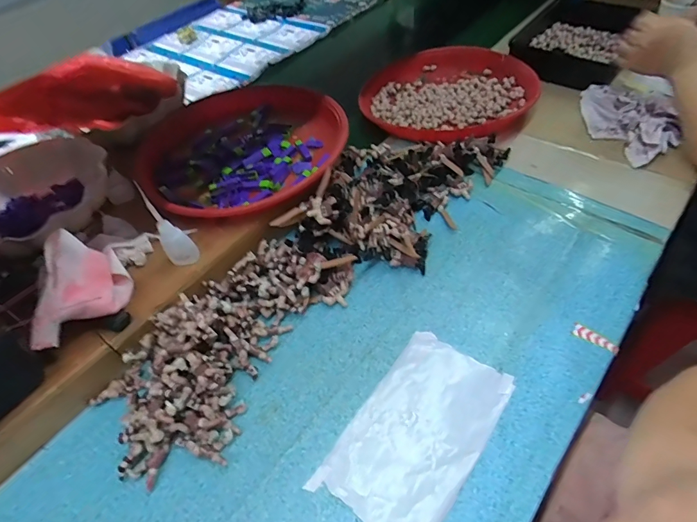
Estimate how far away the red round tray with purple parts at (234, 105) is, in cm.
59.9
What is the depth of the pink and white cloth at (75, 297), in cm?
42.1
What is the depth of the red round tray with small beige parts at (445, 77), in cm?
73.9
